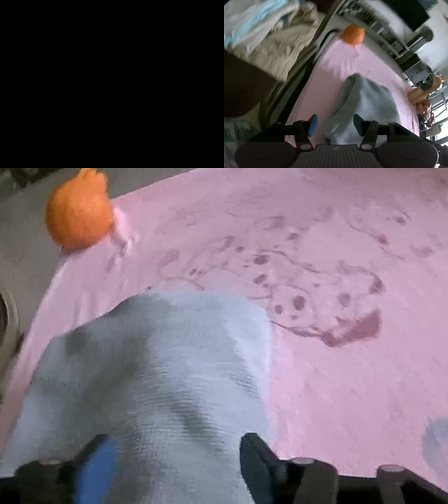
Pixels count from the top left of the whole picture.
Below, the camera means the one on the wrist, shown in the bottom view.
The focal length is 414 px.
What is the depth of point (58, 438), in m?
0.252
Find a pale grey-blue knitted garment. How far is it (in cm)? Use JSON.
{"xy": [161, 384], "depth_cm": 23.5}
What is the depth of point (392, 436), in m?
0.232
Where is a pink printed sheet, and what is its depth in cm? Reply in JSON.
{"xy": [421, 274], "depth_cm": 29.2}
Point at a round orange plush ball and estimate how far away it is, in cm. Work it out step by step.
Position in the image: (79, 215)
Edges: (50, 236), (108, 190)
Size in pixels = sqrt((108 - 50)^2 + (236 - 190)^2) = 74 px
Physical size: about 10.0 cm
Depth = focal length * physical size / size in pixels = 414 * 10.0 / 74 = 55.9 cm
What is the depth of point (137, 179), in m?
1.633
